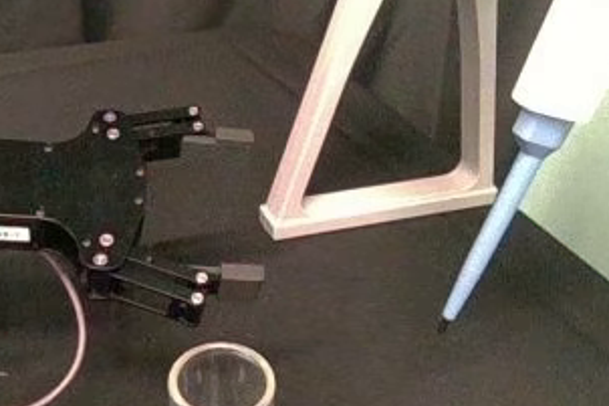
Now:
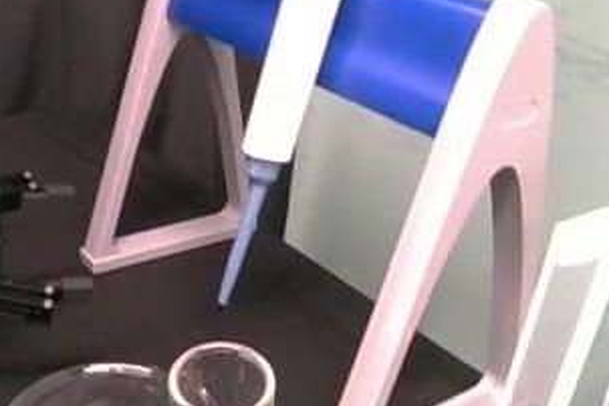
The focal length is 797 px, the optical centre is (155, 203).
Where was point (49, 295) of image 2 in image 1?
[200, 286]
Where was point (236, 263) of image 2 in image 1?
[481, 260]
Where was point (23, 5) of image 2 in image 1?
out of view
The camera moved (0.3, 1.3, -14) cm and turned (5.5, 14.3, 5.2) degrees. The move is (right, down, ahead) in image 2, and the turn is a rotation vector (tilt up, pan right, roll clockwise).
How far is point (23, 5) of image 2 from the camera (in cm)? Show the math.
Same point in image 1: out of view, so can't triangulate
Depth ≈ 88.5 cm
